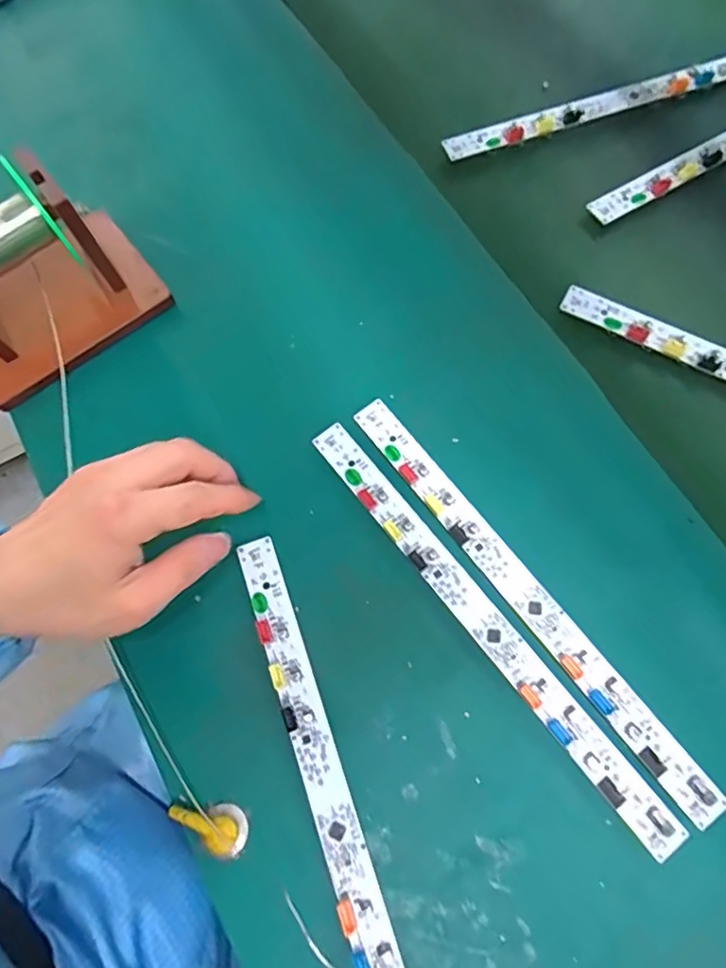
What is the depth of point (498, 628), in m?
0.323
